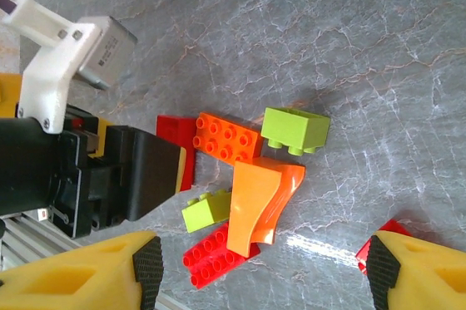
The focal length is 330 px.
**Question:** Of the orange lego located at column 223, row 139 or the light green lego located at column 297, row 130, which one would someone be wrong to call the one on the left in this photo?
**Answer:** The light green lego

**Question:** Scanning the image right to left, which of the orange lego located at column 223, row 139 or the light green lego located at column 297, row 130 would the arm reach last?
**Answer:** The orange lego

